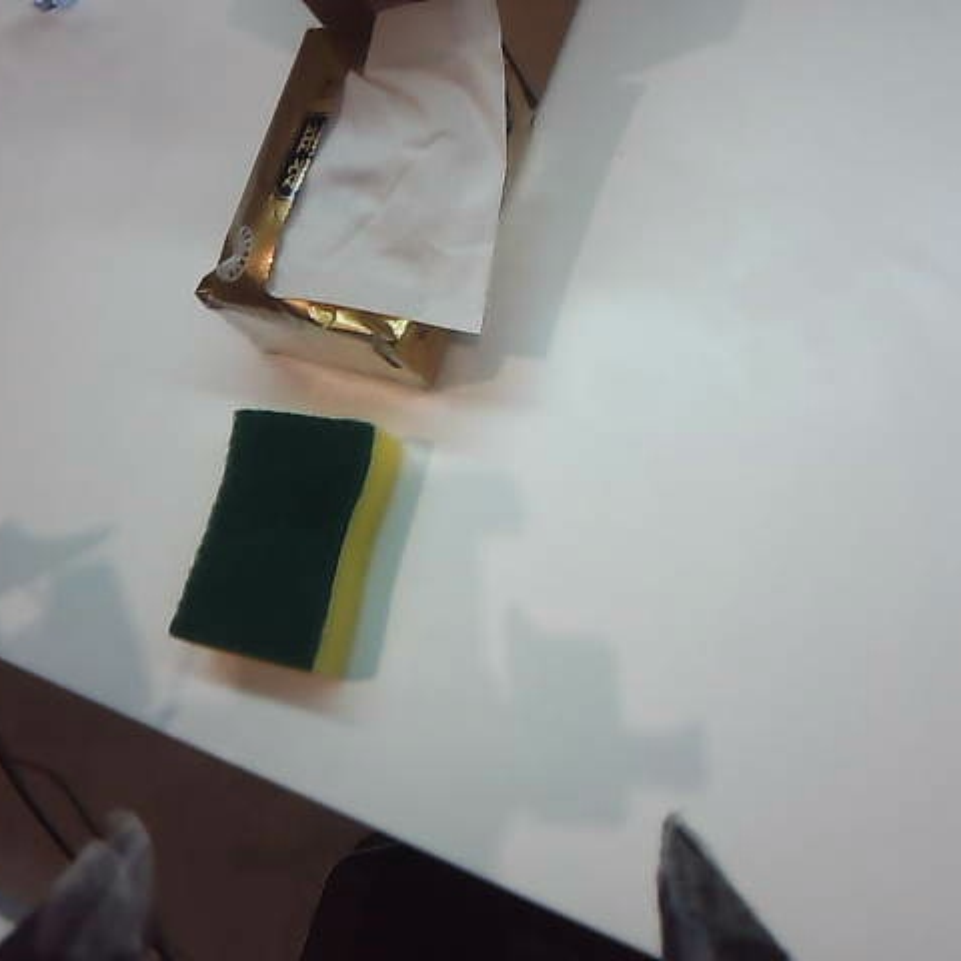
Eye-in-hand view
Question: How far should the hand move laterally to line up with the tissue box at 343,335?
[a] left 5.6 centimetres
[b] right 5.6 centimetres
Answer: a

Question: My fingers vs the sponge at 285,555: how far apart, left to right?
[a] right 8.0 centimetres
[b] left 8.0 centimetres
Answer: b

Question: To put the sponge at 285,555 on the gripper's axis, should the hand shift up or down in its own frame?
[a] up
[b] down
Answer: b

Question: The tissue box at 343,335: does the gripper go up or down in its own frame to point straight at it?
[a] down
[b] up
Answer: a

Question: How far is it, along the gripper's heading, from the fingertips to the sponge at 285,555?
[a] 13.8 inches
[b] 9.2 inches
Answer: b

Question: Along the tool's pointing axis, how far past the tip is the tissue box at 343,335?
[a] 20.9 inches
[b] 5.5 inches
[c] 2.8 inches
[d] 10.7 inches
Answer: d

